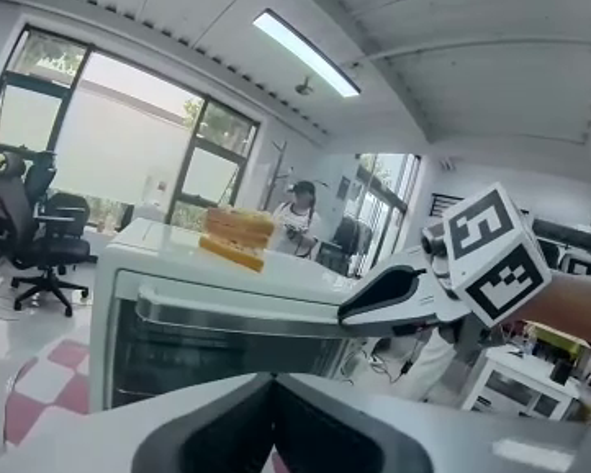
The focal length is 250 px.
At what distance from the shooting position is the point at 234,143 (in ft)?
11.397

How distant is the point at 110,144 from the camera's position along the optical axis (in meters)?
2.409

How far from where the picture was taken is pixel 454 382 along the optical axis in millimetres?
2326

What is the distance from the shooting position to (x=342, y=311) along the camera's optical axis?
0.866ft

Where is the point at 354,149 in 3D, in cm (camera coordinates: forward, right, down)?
(387.0, 95.3, -139.0)

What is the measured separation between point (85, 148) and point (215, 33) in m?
1.970

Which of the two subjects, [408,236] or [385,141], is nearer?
[385,141]

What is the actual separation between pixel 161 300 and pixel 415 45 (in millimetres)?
2531

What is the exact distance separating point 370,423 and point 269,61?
3352mm

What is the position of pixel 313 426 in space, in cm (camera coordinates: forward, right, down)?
(7.1, 0.8, 6.5)

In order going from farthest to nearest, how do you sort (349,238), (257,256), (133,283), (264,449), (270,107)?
(349,238) > (270,107) > (257,256) > (133,283) > (264,449)

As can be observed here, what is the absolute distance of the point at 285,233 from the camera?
6.983 ft

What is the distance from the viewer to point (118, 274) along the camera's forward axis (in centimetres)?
20.1

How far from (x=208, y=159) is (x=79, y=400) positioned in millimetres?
3428

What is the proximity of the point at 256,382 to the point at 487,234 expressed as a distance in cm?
18.5

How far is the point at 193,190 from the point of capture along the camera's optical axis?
126.33 inches

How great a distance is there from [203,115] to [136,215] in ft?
5.392

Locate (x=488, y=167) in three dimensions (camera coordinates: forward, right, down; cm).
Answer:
(455.7, 409.4, -148.8)

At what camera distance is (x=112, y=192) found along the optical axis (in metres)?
2.504

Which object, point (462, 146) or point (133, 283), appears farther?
point (462, 146)

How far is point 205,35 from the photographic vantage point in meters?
2.246

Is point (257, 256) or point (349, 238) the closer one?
point (257, 256)

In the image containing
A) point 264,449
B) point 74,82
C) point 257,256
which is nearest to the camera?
point 264,449
